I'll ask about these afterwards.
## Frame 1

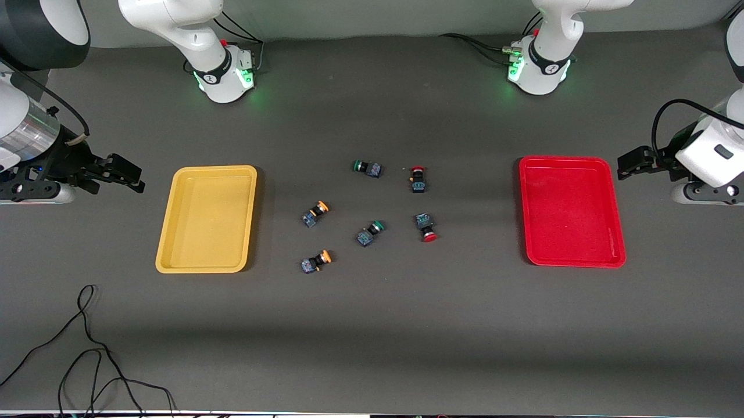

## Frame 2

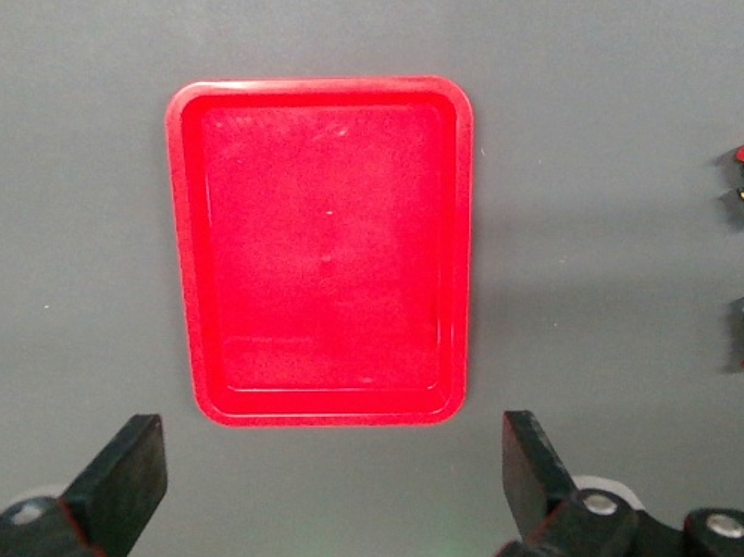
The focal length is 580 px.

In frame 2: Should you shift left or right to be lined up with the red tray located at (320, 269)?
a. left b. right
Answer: a. left
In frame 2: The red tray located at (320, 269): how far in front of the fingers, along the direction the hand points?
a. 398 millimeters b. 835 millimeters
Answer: a. 398 millimeters
